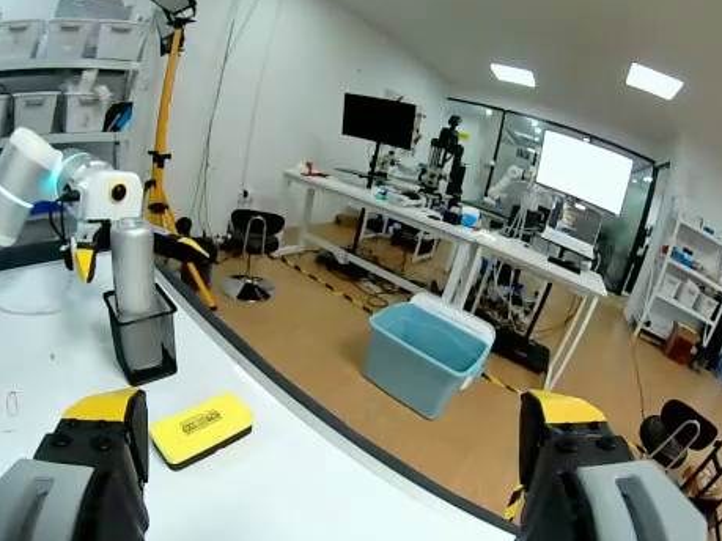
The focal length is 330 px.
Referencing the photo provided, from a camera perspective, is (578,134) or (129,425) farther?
(578,134)

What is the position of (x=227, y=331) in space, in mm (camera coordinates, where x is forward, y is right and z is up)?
(483, -207, -97)

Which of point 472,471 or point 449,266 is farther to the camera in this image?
point 449,266

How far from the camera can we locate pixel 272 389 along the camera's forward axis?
39.6cm

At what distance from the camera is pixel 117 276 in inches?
11.03

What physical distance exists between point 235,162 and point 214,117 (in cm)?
47.5

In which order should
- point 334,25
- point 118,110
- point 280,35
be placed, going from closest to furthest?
1. point 118,110
2. point 280,35
3. point 334,25

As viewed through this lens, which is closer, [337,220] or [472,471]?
[472,471]

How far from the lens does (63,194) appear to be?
29.1cm

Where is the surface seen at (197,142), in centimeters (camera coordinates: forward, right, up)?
(231.1, -131.7, 103.6)

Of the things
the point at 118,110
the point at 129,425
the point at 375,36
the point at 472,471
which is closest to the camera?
the point at 129,425

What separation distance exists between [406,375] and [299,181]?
1627 mm

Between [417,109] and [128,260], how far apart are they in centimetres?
231.1

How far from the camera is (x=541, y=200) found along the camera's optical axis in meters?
2.49

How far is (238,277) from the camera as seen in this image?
2.26m

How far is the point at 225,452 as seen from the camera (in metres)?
0.29

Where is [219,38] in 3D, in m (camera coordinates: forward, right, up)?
(2.024, -1.116, 1.880)

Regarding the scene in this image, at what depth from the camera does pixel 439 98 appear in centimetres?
517.5

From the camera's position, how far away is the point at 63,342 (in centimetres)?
32.2

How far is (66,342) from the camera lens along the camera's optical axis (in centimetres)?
32.4

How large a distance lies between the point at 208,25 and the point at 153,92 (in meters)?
0.74

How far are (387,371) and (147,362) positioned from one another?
51.35 inches

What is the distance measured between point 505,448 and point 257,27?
3.49m
